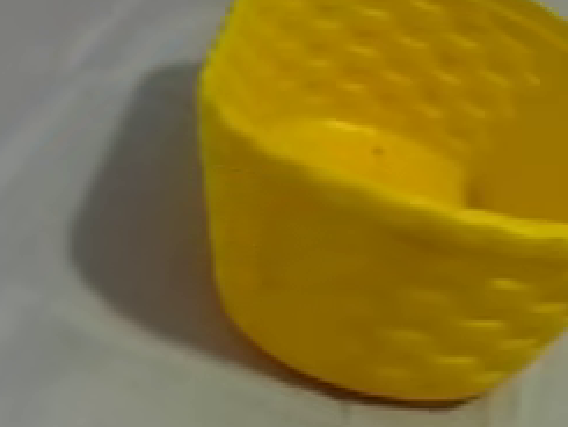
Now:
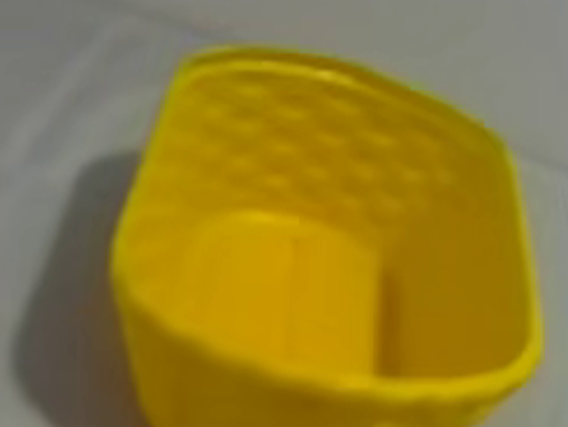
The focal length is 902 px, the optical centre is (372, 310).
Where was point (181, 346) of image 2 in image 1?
[280, 175]
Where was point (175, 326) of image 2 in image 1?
[273, 149]
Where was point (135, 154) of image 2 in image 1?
[201, 67]
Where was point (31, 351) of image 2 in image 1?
[88, 238]
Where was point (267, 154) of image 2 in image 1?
[347, 55]
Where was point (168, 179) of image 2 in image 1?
[245, 63]
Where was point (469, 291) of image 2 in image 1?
out of view
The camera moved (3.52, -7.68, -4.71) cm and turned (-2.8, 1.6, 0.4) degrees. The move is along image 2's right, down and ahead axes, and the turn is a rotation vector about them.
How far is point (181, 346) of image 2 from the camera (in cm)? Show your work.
In image 1: (280, 175)
Lens distortion: small
Without the rotation = (280, 175) rotated by (2.8, -1.6, -0.4) degrees = (252, 130)
Disparity in y = 130 - 346 = -216 px
Pixels from centre = 130 - 310 = -180 px
Depth = (focal length * move down - pixels from centre * move ahead) / disparity = (902 * (-7.68) - (-180) * (-4.71)) / (-216) = (-6927.36 - 847.8) / (-216) = -7775.16 / (-216) = 36.0 cm
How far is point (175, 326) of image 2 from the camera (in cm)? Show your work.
In image 1: (273, 149)
Lens distortion: small
Without the rotation = (273, 149) rotated by (2.8, -1.6, -0.4) degrees = (245, 103)
Disparity in y = 103 - 326 = -223 px
Pixels from centre = 103 - 310 = -207 px
Depth = (focal length * move down - pixels from centre * move ahead) / disparity = (902 * (-7.68) - (-207) * (-4.71)) / (-223) = (-6927.36 - 974.97) / (-223) = -7902.33 / (-223) = 35.4 cm
